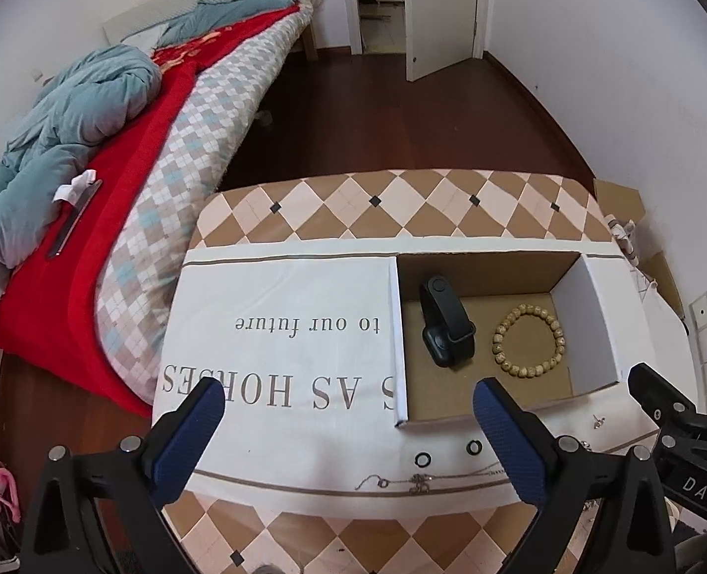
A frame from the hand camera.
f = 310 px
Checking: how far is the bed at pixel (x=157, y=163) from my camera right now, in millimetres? ~412 millimetres
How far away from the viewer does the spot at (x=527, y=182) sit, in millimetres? ~353 millimetres
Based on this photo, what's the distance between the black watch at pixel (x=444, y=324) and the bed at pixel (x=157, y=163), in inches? ~20.0 inches
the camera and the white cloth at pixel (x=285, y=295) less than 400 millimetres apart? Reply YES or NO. YES
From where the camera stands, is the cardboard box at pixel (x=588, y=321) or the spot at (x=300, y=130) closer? the cardboard box at pixel (x=588, y=321)
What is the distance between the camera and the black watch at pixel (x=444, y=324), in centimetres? ~22.4 centimetres
